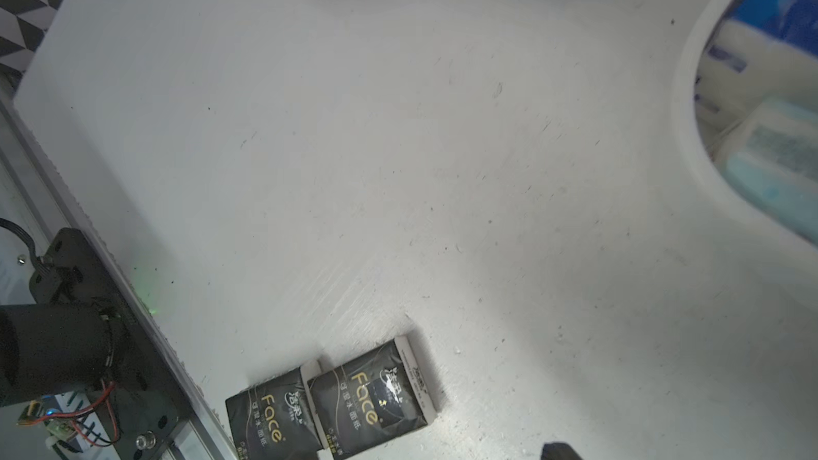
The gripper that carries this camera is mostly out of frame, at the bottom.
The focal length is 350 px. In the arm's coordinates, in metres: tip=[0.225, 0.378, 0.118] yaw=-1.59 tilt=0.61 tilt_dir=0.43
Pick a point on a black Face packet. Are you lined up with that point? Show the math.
Black Face packet: at (371, 397)
Going straight down, the gripper lands at: (462, 373)
Offset right in the image ~ -0.046 m
Offset up in the image ~ -0.012 m
Image right, in the arm's axes = (cos(yaw), sin(yaw)) = (cos(-1.59), sin(-1.59)) = (-0.019, -1.000)
Image up, in the arm's axes = (-sin(yaw), cos(yaw)) = (1.000, -0.019)
Move = offset right * image right + offset up * image up = -0.046 * (-0.019, -1.000) + (-0.012) * (1.000, -0.019) = (-0.011, 0.046) m
Target = tip + move = (0.225, 0.378) + (-0.011, 0.046) = (0.214, 0.424) m
Distance to move = sqrt((-0.011)**2 + 0.046**2) = 0.047 m
Lined up (within 0.02 m)? 0.047 >= 0.02, so no
